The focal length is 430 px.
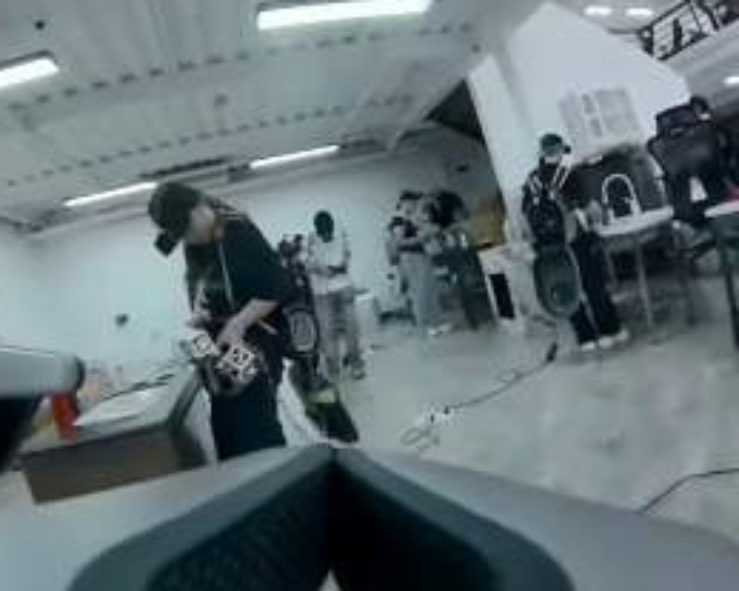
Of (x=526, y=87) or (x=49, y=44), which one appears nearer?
(x=49, y=44)

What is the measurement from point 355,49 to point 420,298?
9.265 feet

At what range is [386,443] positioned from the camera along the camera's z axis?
100.49 inches

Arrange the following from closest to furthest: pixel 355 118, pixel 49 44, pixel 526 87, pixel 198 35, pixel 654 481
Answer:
pixel 654 481 < pixel 49 44 < pixel 198 35 < pixel 526 87 < pixel 355 118

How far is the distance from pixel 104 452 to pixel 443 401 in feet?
7.47

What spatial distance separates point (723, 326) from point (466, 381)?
1.84 meters

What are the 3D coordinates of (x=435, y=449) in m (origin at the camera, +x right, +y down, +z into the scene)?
(0.357, 0.834, 2.322)

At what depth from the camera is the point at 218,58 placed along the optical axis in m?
3.13

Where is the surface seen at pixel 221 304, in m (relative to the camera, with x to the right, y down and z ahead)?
(-0.539, 0.040, 1.521)

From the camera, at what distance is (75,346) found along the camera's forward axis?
4.18 meters

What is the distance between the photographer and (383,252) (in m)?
5.13

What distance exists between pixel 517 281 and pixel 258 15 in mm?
3055

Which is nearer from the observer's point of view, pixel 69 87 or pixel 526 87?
pixel 69 87

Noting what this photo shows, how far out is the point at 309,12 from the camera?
231.7 cm

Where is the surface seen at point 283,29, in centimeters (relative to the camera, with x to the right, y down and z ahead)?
(-67.1, -213.5, 301.3)

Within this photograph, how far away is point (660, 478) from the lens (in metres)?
1.50

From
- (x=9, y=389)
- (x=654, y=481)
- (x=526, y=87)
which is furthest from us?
(x=526, y=87)

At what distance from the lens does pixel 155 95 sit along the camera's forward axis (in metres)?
3.10

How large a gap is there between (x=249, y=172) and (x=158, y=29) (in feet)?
7.33

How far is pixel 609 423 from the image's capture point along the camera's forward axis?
203.0 cm

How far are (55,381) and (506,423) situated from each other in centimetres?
246.0

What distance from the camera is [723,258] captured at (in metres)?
2.26

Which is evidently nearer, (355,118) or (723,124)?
(723,124)
